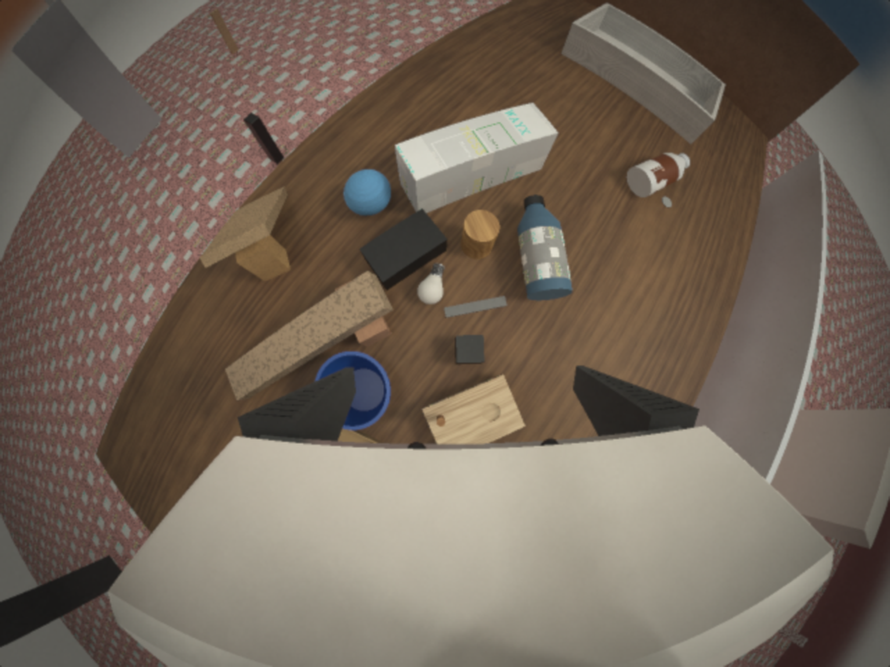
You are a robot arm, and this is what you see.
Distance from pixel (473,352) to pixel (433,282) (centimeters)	10.1
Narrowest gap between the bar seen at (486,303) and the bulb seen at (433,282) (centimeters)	1.2
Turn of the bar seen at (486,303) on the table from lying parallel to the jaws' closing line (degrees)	12
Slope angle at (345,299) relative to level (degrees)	14
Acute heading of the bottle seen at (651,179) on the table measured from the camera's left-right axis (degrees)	31
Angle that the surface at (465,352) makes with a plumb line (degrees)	90
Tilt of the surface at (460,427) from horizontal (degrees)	0
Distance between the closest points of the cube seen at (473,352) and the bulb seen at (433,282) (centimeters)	5.1
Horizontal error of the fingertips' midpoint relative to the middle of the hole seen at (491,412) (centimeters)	6.5
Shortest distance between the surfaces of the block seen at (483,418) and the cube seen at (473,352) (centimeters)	2.3
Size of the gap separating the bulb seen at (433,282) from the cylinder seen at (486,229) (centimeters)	3.9
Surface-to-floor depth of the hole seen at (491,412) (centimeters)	0.4
